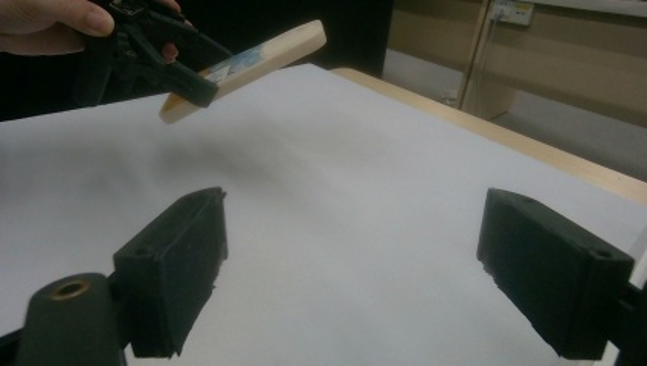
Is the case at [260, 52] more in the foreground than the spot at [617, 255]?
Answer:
No.
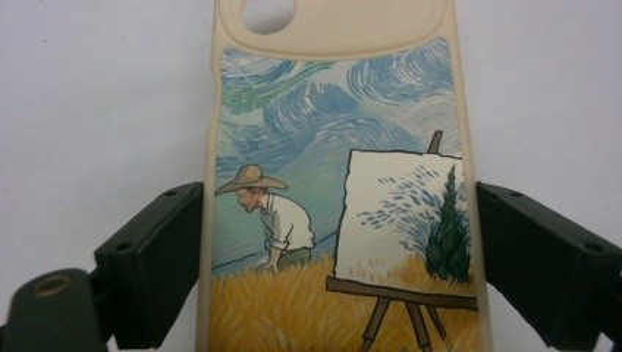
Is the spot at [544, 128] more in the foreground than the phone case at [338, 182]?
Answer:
No.
